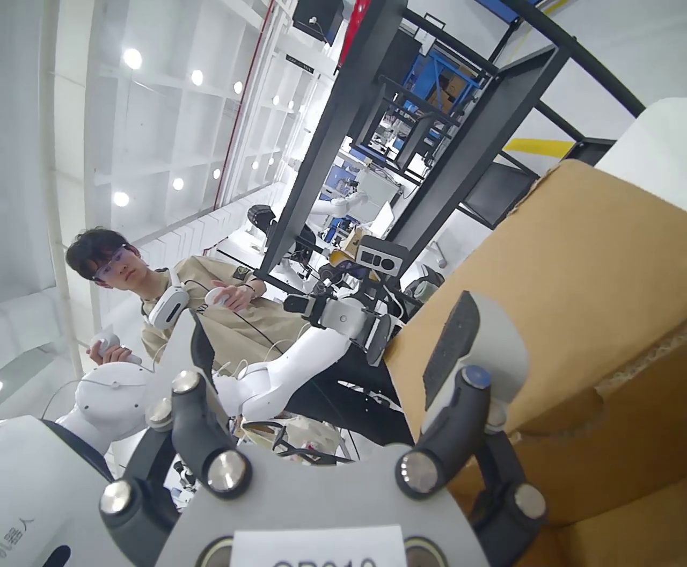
(1) Point (221, 39) is how far from the camera? Roughly is fine. Write numbers in words.
Solution: four hundred centimetres
(2) How far does point (73, 193) lie from the point of view of this shot? Roughly is fine. Write numbers in words.
Solution: two hundred eighty-five centimetres
(3) How long would a straight line from point (587, 532) to point (363, 507) be? Roughly is fine. Write numbers in words.
Solution: thirty centimetres
(4) Please give distance of point (288, 233) from point (61, 195). Roughly is fine. Write numbers in words.
Solution: three hundred eighty-eight centimetres
(5) Could you estimate how far point (288, 233) is from the camera? Roughly is fine. Write numbers in words.
Solution: seventy-one centimetres
(6) Need depth of point (61, 195) from the camera. Roughly is fine. Write numbers in words.
Solution: two hundred eighty-six centimetres
